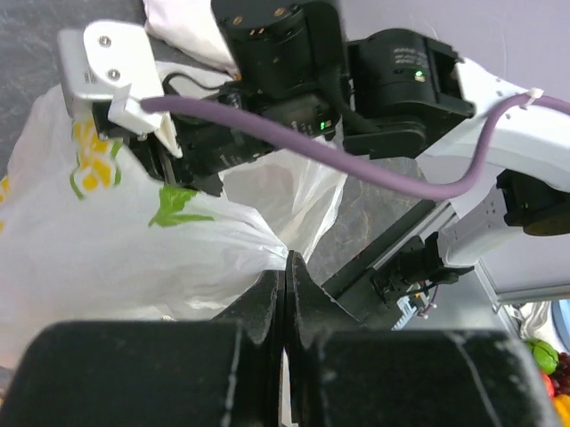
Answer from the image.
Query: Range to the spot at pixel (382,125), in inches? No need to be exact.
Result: 9 inches
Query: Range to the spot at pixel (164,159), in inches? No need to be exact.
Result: 9 inches
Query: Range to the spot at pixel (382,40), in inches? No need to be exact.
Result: 9 inches
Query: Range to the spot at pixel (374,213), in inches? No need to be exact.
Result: 29 inches
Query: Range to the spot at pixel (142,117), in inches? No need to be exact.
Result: 7 inches
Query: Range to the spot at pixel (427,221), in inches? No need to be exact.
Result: 33 inches
